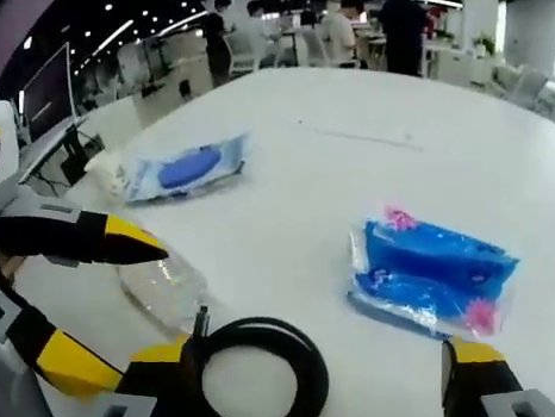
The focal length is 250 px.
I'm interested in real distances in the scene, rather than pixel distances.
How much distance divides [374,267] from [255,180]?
197 millimetres

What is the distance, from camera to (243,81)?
2.891ft

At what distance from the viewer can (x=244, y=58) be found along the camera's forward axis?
2.630 metres

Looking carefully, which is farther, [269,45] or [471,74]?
[269,45]

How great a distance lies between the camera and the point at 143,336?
7.30 inches

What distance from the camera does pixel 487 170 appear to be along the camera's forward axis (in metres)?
0.274

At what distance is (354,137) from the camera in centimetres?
38.3

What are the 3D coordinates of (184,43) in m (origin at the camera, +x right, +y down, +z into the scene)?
(-2.077, -3.455, 4.201)

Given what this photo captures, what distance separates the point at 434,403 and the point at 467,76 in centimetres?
308.8

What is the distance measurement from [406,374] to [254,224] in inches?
7.95

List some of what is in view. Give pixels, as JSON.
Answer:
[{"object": "clear plastic packet", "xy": [160, 281]}]

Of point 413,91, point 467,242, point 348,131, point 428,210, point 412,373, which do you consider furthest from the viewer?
point 413,91

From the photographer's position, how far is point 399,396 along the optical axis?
11.7 centimetres

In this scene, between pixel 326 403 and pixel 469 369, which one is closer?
pixel 469 369

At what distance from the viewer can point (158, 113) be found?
3829 millimetres

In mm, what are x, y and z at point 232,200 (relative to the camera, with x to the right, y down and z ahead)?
(-55, -10, 306)

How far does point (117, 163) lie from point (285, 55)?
3424 millimetres

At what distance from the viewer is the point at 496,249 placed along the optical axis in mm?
164
